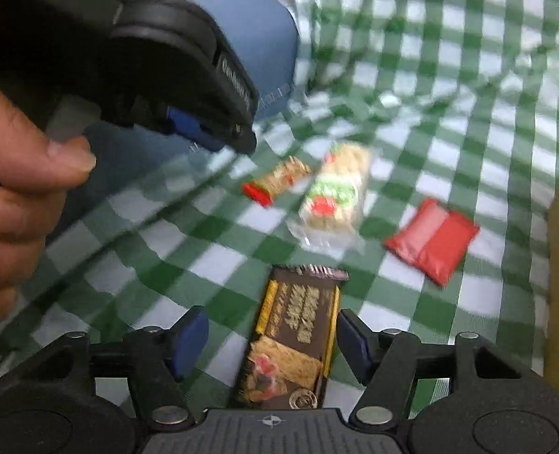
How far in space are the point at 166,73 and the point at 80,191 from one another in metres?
0.133

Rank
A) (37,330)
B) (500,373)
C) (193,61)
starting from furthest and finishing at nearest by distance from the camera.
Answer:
(37,330) → (193,61) → (500,373)

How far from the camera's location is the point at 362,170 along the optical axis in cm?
28.7

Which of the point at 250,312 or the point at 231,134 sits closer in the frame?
the point at 231,134

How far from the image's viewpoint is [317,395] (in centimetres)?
15.6

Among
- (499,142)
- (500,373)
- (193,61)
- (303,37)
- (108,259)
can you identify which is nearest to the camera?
(500,373)

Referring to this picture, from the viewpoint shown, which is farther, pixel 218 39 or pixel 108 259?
pixel 108 259

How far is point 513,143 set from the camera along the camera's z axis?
0.336 m

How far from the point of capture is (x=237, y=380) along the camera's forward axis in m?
0.168

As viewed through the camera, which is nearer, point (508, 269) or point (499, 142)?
point (508, 269)

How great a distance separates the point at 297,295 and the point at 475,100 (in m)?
0.359

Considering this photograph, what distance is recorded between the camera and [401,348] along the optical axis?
0.082 meters

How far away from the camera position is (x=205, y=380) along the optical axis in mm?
179

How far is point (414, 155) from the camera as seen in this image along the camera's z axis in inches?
13.50

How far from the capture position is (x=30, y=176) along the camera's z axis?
8.2 cm

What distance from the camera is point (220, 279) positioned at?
0.773ft

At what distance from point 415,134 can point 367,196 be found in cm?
12.2

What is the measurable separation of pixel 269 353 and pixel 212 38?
0.496ft

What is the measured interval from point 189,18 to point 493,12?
0.485 meters

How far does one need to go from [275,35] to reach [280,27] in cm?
2.0

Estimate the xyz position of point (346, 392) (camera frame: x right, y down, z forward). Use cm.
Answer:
(3.7, 9.0, 17.3)

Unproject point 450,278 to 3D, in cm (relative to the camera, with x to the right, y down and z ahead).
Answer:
(12.5, 3.7, 23.1)

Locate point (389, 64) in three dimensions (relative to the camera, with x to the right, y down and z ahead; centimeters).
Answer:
(16.2, -24.0, 45.3)
